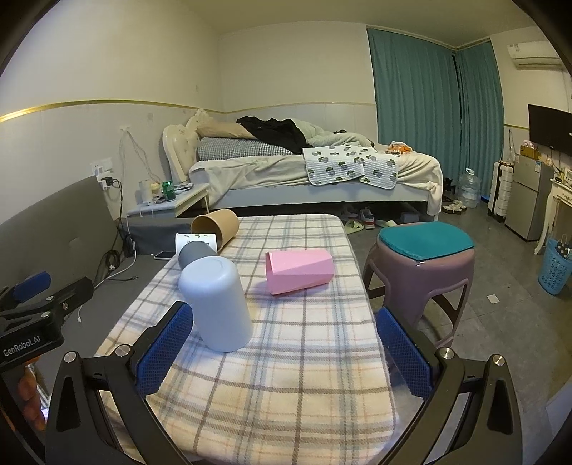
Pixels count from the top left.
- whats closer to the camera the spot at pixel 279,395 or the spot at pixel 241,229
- The closer one is the spot at pixel 279,395.
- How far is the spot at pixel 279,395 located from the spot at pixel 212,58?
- About 3.23 meters, straight-line.
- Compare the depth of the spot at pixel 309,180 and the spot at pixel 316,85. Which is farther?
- Probably the spot at pixel 316,85.
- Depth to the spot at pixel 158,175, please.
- Close to 1.39 meters.
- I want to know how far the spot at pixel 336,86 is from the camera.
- Somewhere near 2.37 meters.
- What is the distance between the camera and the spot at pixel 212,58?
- Approximately 2.00 meters.
